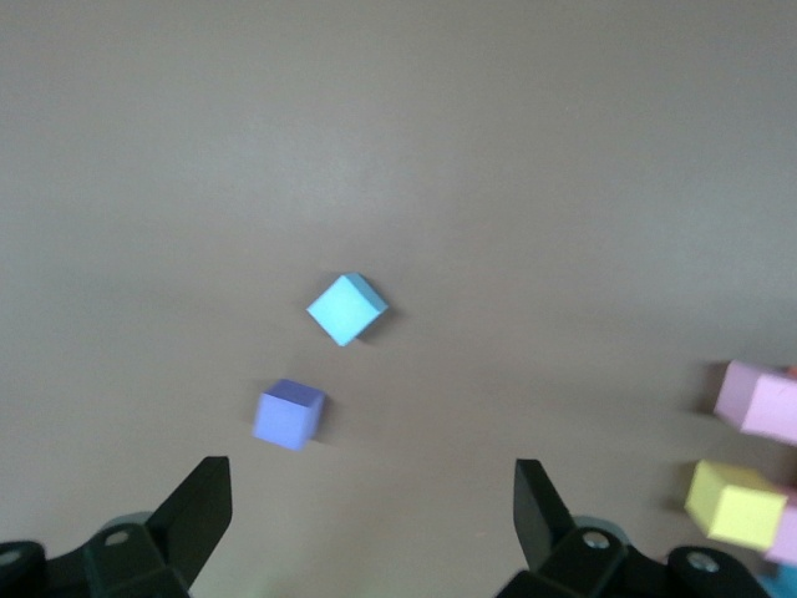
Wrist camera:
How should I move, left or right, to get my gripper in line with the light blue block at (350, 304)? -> Easy: left.
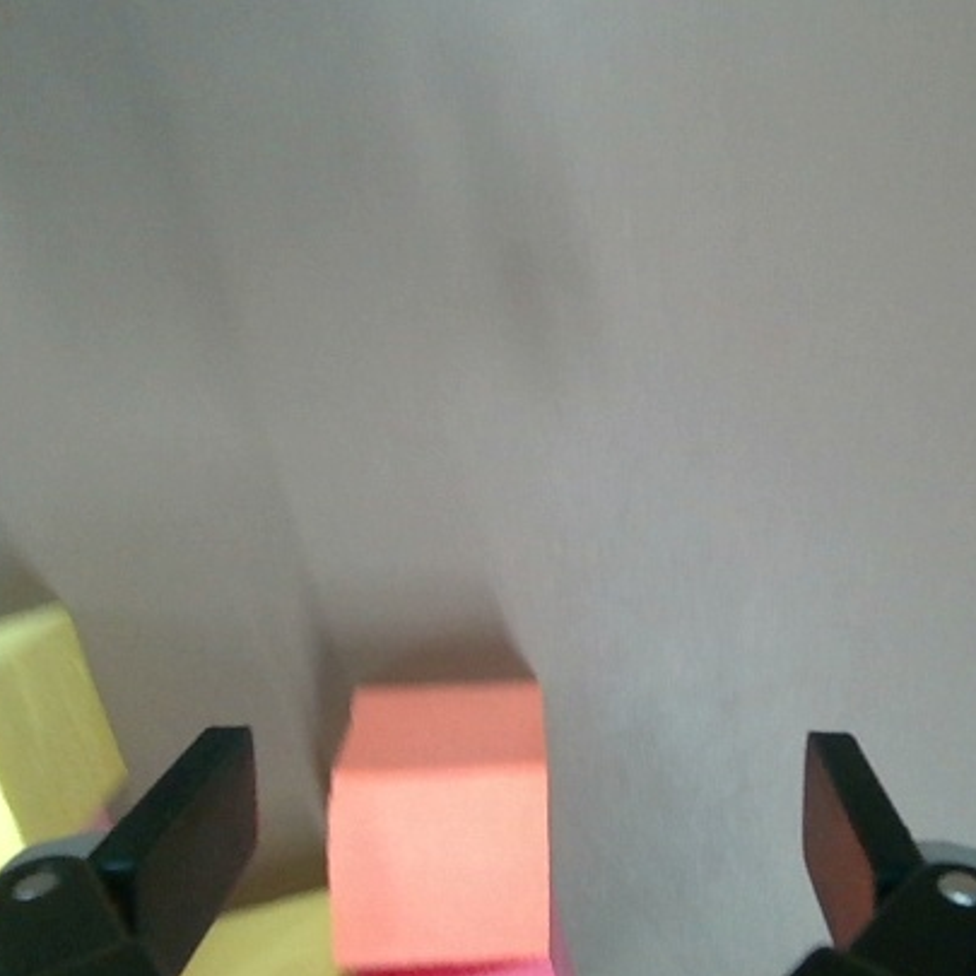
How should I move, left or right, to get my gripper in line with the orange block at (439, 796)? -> Easy: left.
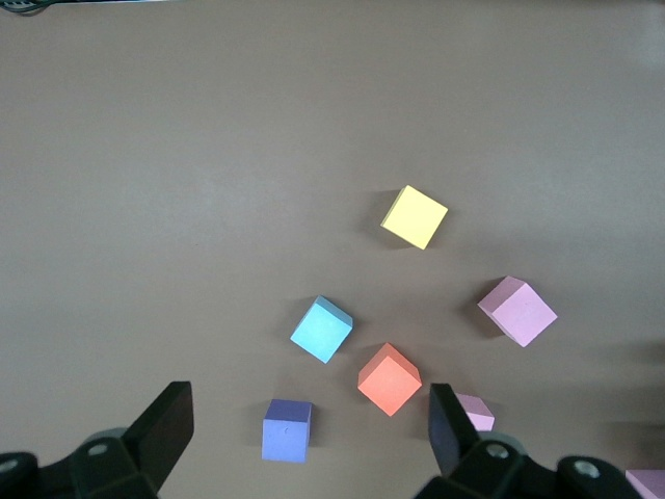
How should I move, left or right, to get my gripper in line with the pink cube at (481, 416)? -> Easy: right.
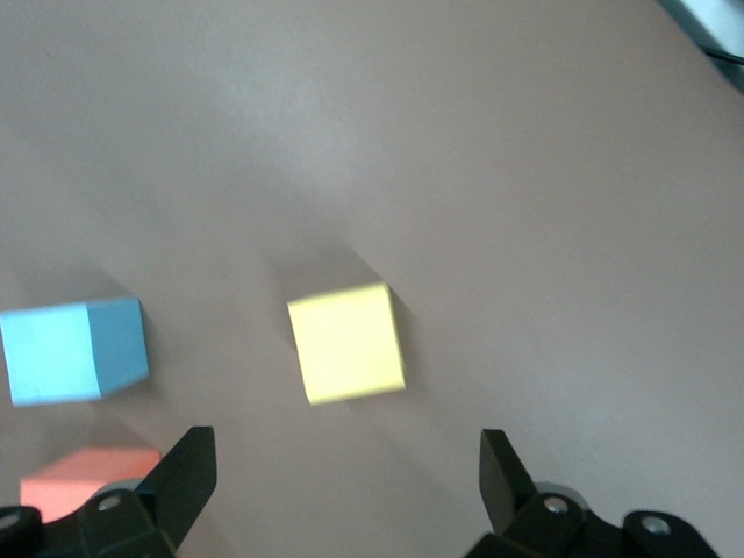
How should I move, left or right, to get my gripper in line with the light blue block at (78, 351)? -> Easy: left.
